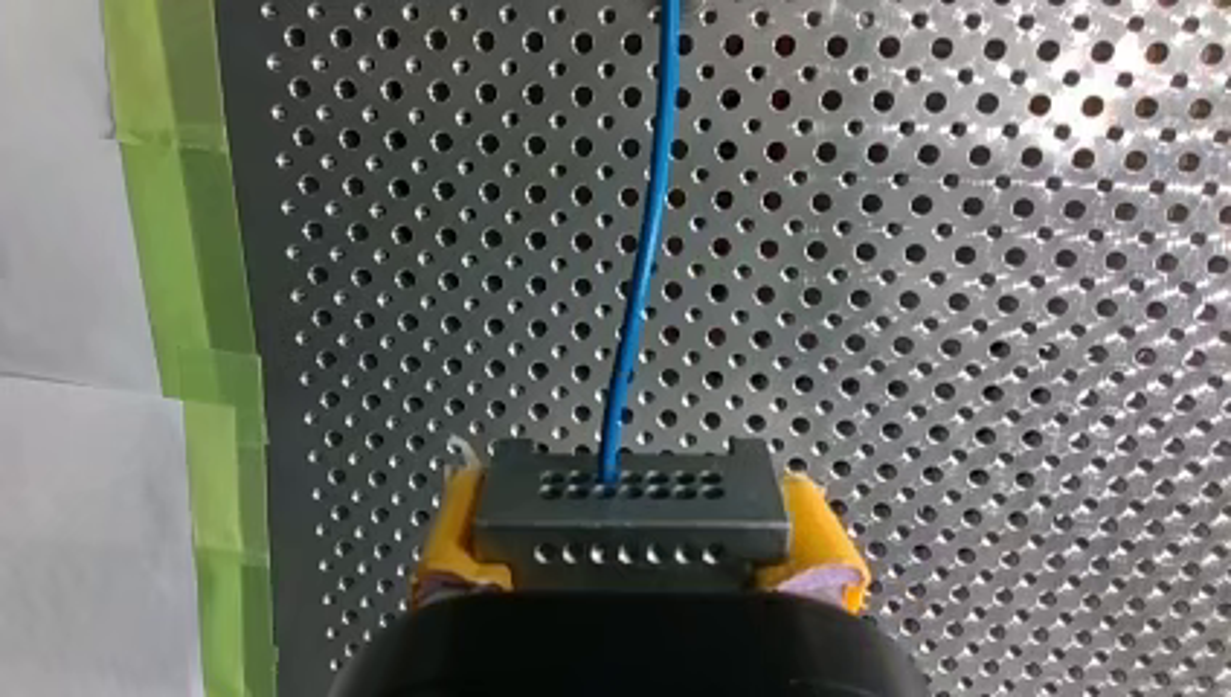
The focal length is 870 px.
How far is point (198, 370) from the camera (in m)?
0.417
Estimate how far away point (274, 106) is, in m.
0.373
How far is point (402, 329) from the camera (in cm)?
40.1
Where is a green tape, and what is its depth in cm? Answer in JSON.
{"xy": [161, 30], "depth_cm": 36.8}
